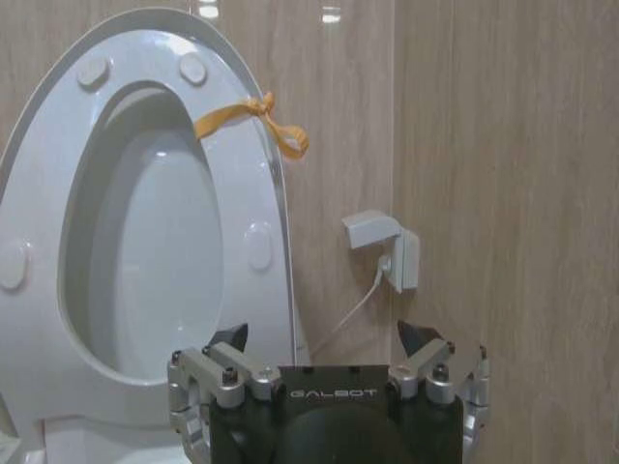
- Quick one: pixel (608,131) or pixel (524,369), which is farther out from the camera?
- Pixel (524,369)
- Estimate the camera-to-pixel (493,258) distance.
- 0.429 m
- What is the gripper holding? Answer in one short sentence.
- The gripper isn't holding anything.
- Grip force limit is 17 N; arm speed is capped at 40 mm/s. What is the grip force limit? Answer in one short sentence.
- The grip force limit is 17 N.
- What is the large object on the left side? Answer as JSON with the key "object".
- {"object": "toilet"}
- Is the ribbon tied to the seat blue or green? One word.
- Orange
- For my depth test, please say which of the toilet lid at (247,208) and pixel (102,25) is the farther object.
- Pixel (102,25)
